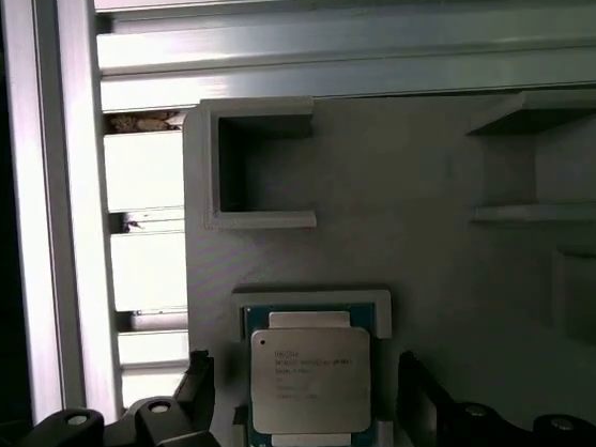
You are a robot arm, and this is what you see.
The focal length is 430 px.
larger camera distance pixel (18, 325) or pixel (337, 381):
pixel (18, 325)
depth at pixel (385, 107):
16.3 cm
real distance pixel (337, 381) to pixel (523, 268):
8.4 cm
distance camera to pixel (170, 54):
16.7 cm
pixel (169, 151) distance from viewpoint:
16.7 cm
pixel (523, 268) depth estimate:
16.6 cm
